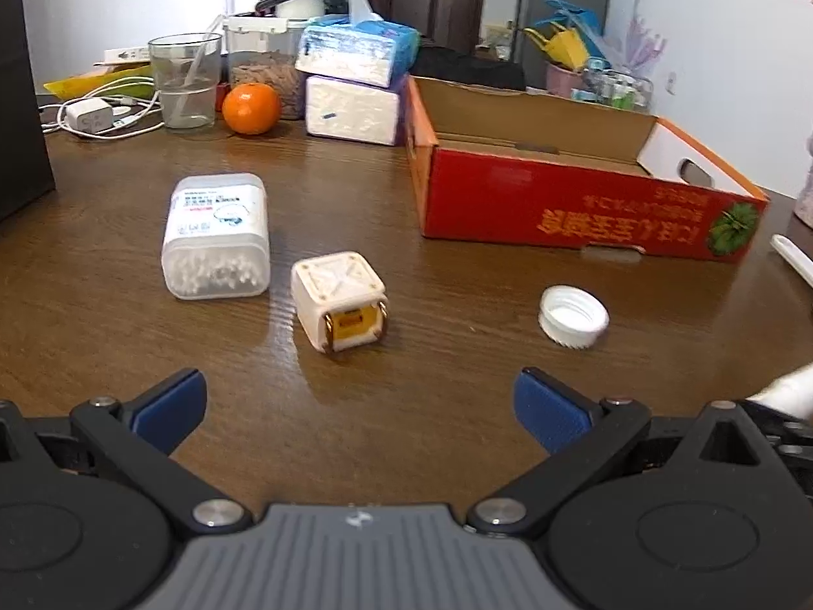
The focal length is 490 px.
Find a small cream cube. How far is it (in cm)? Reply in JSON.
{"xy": [337, 292], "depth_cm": 24.2}
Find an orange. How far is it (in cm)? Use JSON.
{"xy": [251, 106], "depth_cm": 49.1}
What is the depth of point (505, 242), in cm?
35.5
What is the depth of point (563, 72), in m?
2.386
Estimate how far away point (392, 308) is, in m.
0.287
